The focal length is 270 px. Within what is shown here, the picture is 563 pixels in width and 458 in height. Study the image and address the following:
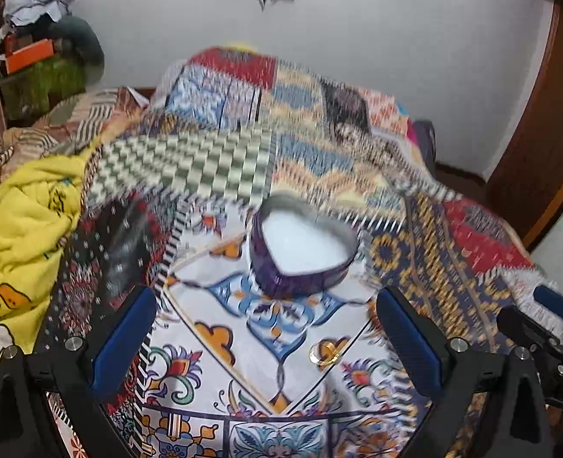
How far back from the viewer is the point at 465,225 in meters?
0.325

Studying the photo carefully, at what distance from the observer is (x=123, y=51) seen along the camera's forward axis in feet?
3.502

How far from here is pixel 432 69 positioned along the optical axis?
120.7 centimetres

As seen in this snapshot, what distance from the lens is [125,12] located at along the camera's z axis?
88.8cm

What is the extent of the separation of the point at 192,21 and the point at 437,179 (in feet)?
6.184

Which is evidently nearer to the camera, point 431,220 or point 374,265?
point 374,265

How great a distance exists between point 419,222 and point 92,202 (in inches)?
16.18

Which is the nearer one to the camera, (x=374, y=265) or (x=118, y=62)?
(x=374, y=265)

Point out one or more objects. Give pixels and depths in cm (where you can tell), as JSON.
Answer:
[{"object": "wooden door", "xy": [558, 116]}, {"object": "patchwork bedspread", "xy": [218, 151], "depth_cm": 29.8}, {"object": "yellow blanket", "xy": [24, 246]}, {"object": "gold ring", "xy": [328, 352]}, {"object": "purple heart-shaped box", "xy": [302, 254], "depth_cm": 22.9}]

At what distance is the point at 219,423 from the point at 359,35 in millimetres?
1585

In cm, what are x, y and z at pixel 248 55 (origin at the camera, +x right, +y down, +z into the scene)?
(-9.0, -50.4, 65.1)

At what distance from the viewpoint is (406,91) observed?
134.1cm

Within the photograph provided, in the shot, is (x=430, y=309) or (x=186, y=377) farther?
(x=430, y=309)

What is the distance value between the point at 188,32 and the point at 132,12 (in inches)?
14.89

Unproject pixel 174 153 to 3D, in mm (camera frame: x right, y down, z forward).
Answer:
(-136, -95, 306)

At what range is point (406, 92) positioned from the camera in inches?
53.08

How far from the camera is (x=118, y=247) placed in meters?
0.221

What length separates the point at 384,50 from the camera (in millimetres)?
1161
